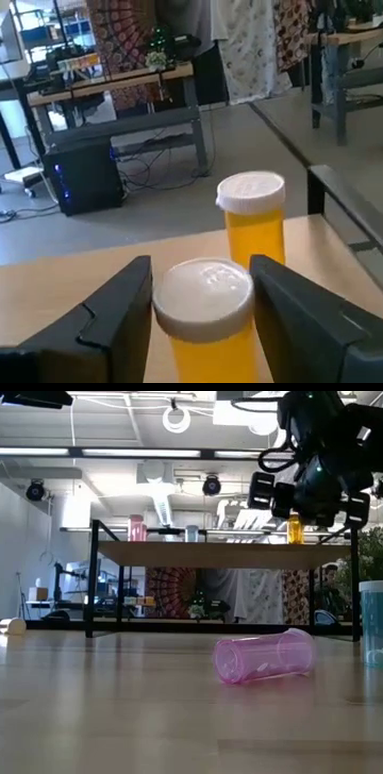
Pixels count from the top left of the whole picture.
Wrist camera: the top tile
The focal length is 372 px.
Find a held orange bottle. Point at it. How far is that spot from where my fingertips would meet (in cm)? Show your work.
Where the fingertips would meet: pixel (207, 269), depth ≈ 10.9 cm
Held orange bottle: pixel (201, 331), depth ≈ 9.2 cm
Forward = object depth - fingertip depth = 9.2 - 10.9 = -1.7 cm
Right of the fingertips ≈ -0.3 cm
Down from the fingertips ≈ 1.3 cm
Total distance = sqrt(forward^2 + right^2 + down^2) = sqrt((-1.7)^2 + (-0.3)^2 + 1.3^2) = 2.2 cm
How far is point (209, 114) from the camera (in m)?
4.952
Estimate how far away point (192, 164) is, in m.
3.311
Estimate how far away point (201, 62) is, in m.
4.743
